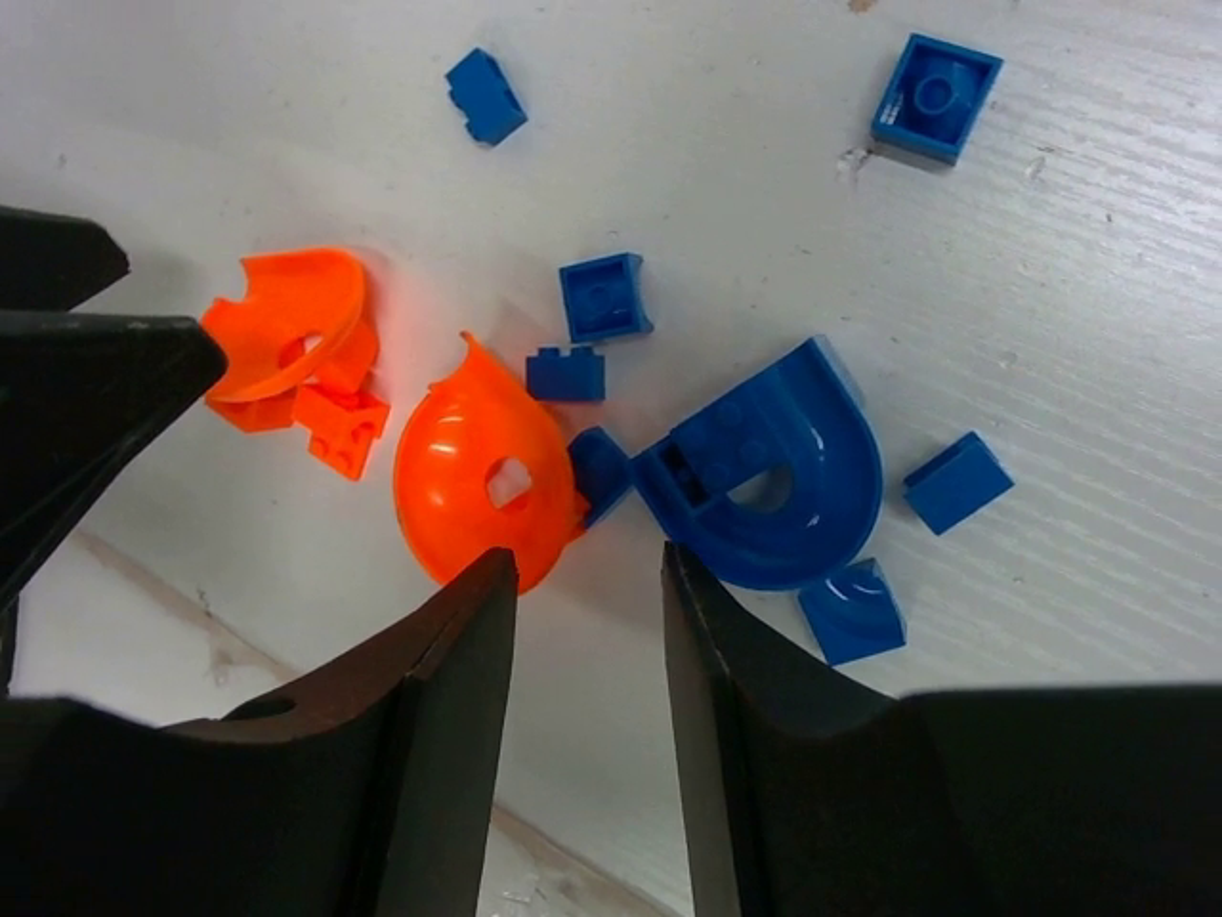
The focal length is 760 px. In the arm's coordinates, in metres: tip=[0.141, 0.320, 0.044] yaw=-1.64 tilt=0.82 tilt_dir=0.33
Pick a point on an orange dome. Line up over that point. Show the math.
Orange dome: pixel (487, 480)
Where the gripper would land: (630, 536)
Gap right in the picture: about -0.025 m
Gap up in the picture: about 0.014 m
Picture right, in the arm's axes = (cos(yaw), sin(yaw)) = (cos(-1.64), sin(-1.64)) = (-0.069, -0.998)
Picture up, in the arm's axes = (-sin(yaw), cos(yaw)) = (0.998, -0.069)
Move = gap right * picture right + gap up * picture up = -0.025 * (-0.069, -0.998) + 0.014 * (0.998, -0.069) = (0.016, 0.024) m
Goal = tip + move = (0.141, 0.320) + (0.016, 0.024) = (0.157, 0.344) m
Length of the move = sqrt(0.016^2 + 0.024^2) = 0.029 m
Already lined up (within 0.02 m)? 0.029 >= 0.02, so no
